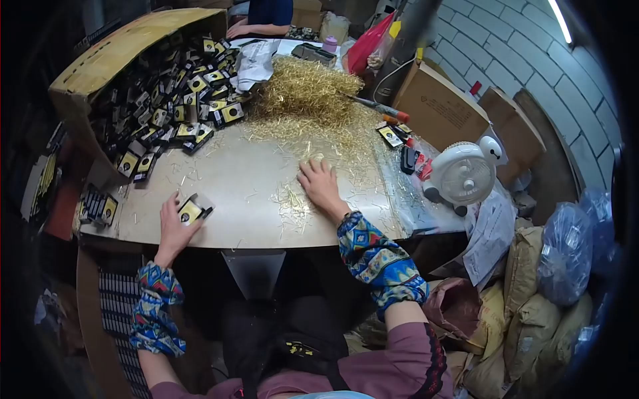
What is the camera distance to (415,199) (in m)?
0.593

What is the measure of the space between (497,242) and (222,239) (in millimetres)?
1057

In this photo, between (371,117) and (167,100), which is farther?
(371,117)

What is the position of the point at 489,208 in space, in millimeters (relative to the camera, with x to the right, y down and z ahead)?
(754, 54, 644)

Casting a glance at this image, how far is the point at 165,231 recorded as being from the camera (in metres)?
0.326

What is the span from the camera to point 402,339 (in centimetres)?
21.9

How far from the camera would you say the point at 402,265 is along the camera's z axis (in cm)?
35.3

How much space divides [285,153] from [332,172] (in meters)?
0.140

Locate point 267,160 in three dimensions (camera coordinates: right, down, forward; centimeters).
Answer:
(-12.9, -9.5, 53.9)

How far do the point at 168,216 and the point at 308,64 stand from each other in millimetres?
614

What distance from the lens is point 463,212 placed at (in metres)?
0.590

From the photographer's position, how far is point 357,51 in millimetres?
610

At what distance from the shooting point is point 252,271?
43.8cm

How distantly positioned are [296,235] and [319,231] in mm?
57

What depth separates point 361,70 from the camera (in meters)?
0.665

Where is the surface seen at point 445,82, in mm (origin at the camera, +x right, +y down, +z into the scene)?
(488, -426, 564)

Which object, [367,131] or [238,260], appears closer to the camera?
[238,260]

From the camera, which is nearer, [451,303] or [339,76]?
[339,76]

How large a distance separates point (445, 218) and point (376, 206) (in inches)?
9.92

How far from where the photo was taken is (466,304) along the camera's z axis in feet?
2.224

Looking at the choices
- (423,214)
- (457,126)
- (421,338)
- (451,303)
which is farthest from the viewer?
(451,303)

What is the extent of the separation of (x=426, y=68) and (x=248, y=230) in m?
0.796

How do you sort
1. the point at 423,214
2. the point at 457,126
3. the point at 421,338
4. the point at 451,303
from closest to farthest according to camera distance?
1. the point at 421,338
2. the point at 423,214
3. the point at 457,126
4. the point at 451,303
